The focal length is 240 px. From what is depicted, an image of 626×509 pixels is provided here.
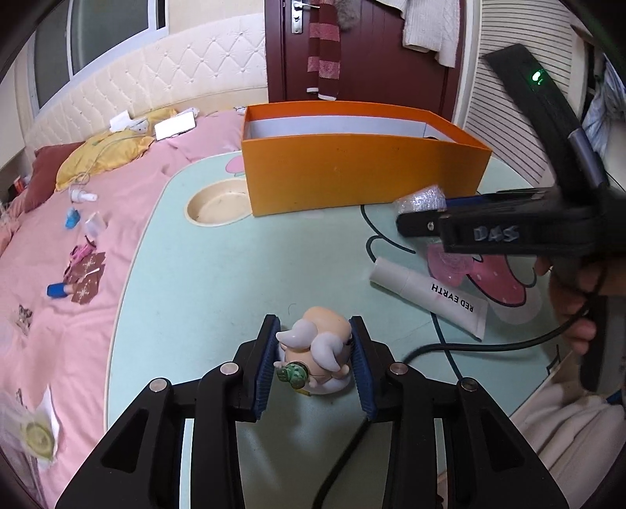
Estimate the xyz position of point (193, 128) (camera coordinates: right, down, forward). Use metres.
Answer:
(-0.426, -0.485, 0.696)

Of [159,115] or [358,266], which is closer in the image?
[358,266]

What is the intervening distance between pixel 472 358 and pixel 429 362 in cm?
3.2

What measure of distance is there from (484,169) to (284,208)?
209 mm

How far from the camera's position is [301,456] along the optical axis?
0.084 meters

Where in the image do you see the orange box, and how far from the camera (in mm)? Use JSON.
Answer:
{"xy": [352, 172], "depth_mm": 175}

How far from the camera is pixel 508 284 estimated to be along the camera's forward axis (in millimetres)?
149

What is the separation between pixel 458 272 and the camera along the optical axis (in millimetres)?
144

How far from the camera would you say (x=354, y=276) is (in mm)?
154

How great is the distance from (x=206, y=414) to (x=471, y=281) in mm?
180

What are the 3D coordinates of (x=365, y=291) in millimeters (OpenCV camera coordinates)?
(34, 18, 146)

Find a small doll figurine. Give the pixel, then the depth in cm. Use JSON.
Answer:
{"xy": [315, 349], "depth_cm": 8.9}

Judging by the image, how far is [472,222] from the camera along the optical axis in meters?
0.088

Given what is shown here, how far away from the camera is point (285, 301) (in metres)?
0.141

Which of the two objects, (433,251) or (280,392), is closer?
(280,392)

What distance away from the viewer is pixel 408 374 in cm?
6.8

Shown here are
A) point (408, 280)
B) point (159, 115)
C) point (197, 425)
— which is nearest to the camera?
point (197, 425)

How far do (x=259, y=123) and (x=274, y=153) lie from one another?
12.2cm

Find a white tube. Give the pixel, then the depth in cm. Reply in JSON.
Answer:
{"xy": [430, 298], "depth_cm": 12.5}

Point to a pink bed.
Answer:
(59, 274)

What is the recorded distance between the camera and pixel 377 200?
20.2 centimetres
